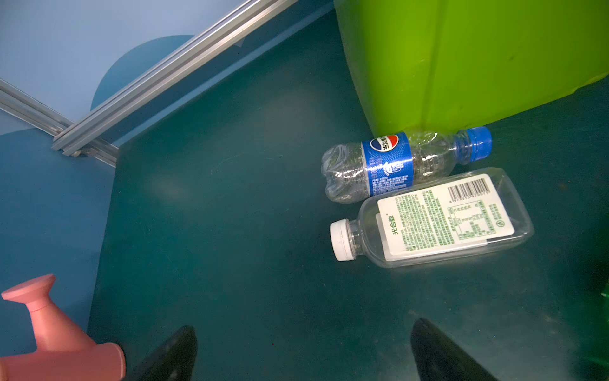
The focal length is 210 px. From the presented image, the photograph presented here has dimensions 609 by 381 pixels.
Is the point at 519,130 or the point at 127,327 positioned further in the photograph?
the point at 127,327

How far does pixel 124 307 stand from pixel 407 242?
0.417 meters

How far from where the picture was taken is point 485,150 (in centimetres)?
19.3

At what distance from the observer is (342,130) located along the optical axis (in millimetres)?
297

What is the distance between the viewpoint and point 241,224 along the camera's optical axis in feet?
1.002

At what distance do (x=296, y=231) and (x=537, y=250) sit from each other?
9.06 inches

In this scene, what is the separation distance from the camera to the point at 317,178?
0.941ft

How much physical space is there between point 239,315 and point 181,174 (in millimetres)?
261

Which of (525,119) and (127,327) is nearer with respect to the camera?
(525,119)

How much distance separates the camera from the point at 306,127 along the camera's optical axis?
1.054 feet

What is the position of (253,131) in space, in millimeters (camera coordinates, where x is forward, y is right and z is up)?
(359, -79, 117)

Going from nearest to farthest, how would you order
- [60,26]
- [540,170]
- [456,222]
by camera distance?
[456,222] < [540,170] < [60,26]

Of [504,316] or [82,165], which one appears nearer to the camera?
[504,316]

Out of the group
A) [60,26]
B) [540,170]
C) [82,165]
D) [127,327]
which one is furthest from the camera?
[82,165]

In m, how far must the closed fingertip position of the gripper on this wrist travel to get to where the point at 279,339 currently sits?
0.169

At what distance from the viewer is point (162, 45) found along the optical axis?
39.1 cm

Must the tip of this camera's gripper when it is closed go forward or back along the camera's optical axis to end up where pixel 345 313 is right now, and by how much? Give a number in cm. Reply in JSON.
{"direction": "forward", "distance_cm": 12.8}

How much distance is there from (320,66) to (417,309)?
352 mm

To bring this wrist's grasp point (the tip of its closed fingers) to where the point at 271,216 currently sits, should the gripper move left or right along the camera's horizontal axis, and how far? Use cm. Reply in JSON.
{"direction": "left", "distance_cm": 3.9}

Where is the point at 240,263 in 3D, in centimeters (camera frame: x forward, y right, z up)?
(28.5, -7.9, -7.2)

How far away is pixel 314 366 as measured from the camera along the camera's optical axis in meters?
0.217

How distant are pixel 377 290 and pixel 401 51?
19.5 cm

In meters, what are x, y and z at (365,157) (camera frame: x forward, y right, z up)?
(0.207, 0.064, 0.044)

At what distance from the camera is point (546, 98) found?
0.208m

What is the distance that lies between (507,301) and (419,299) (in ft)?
0.224

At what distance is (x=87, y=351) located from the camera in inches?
10.92

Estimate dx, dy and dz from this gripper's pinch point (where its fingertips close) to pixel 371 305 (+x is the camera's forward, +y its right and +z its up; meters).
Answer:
(0.123, 0.074, -0.043)
